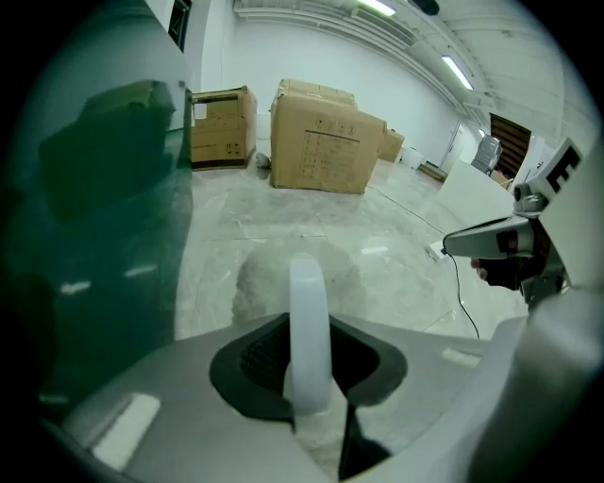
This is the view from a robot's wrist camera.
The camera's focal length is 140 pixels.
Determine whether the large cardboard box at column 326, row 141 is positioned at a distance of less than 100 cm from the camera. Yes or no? Yes
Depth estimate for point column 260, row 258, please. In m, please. About 0.401 m.
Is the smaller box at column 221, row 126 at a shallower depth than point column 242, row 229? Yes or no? No
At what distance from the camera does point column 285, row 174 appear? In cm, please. 66.5 cm from the camera.
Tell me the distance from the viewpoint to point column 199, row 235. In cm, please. Depth: 42.0 cm.
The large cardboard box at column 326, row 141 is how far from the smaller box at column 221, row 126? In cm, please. It's about 66.2 cm.
